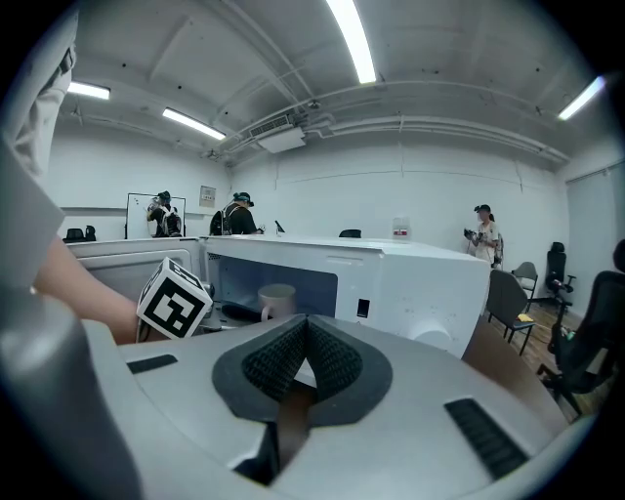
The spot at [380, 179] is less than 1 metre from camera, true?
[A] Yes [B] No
B
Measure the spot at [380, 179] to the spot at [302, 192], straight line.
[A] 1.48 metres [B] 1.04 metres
A
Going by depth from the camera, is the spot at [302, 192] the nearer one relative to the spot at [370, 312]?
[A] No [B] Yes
A
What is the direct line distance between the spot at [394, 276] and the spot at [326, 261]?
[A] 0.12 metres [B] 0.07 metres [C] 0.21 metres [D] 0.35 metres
B
